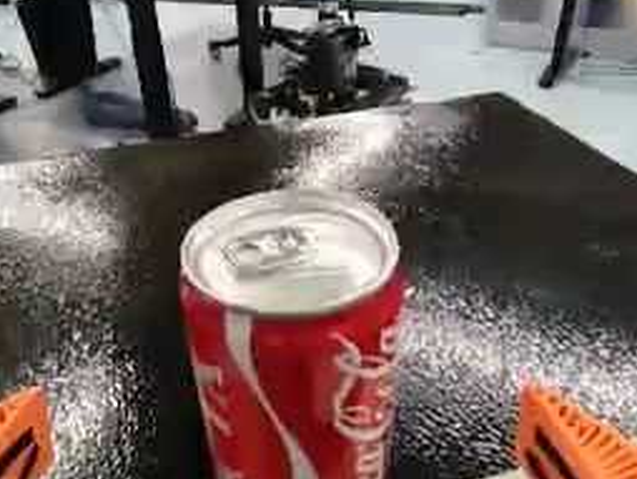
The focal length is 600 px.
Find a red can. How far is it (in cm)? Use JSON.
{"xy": [289, 272], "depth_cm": 14.3}
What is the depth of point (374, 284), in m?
0.139
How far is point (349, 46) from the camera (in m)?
2.272
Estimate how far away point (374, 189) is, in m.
0.383
